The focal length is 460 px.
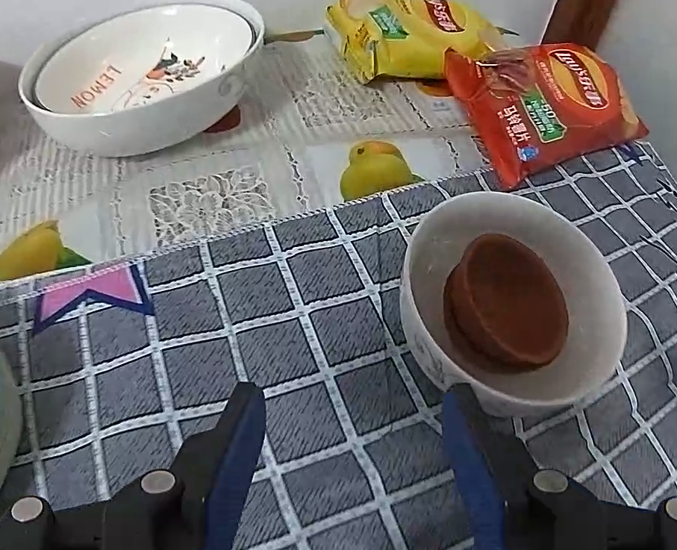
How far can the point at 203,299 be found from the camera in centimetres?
25.5

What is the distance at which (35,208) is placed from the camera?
283 mm

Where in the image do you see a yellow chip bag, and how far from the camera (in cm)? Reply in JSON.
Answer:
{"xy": [410, 36], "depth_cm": 35.9}

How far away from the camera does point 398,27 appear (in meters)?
0.358

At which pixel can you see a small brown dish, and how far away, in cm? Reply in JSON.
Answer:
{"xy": [507, 303], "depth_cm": 22.4}

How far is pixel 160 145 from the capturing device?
29.2 centimetres

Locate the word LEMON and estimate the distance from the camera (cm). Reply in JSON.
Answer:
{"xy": [95, 86], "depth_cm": 33.9}

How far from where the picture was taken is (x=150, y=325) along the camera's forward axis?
0.241 m

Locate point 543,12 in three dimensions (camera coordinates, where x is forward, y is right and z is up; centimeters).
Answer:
(52.0, 28.2, 36.9)

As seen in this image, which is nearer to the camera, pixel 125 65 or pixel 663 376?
pixel 663 376

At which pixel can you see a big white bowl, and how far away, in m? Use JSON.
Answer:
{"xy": [122, 126], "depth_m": 0.257}

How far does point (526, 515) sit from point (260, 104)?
1.175 feet

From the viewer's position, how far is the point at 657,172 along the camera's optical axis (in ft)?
1.194

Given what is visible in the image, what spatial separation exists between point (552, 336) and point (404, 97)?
25.7 cm

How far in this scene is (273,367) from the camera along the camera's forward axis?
237 mm

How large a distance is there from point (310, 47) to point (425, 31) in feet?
0.381

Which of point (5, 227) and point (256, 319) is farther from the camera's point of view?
point (5, 227)

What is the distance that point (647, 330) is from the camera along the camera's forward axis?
259 millimetres

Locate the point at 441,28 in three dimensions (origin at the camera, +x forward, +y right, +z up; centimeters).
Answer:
(38.3, 9.6, 23.4)

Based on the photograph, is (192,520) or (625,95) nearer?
(192,520)

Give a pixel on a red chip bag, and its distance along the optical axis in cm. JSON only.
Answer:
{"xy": [548, 107], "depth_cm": 31.7}

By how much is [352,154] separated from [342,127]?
4.3 cm

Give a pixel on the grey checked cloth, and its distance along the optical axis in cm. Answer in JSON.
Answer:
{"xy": [286, 357], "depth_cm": 24.0}
